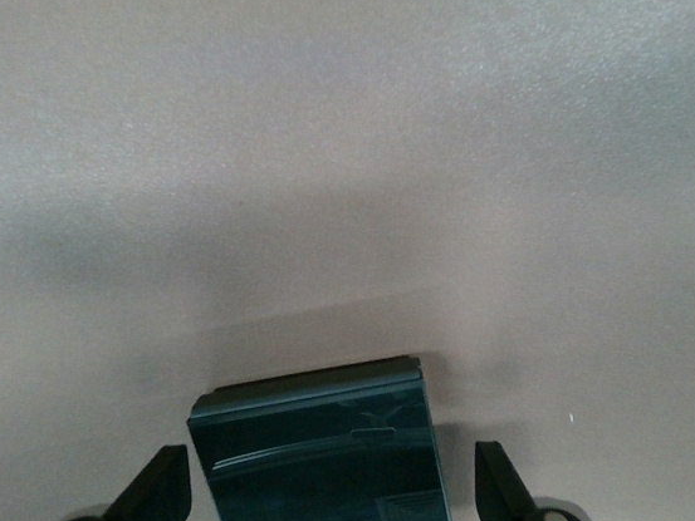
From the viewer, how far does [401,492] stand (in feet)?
0.455

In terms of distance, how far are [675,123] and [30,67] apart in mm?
178

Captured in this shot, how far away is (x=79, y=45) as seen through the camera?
137 millimetres

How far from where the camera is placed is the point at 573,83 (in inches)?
5.08

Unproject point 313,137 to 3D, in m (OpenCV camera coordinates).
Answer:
(-0.009, -0.034, 0.137)

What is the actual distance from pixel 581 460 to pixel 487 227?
84 mm

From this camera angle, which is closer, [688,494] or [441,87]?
[441,87]

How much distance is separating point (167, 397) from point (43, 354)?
0.042 metres

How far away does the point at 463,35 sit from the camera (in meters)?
0.129

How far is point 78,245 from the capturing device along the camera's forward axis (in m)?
0.150

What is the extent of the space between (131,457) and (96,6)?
0.456 ft

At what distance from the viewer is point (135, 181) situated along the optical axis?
14.4cm

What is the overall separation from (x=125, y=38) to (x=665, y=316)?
174mm

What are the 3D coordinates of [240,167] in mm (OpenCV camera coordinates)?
(-30, -26, 141)

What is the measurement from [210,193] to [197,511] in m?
0.110

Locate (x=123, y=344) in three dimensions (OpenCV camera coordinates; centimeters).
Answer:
(-7.1, 2.7, 15.6)

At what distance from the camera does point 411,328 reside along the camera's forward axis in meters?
0.147

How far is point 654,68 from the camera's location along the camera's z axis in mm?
127

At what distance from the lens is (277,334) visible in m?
0.151
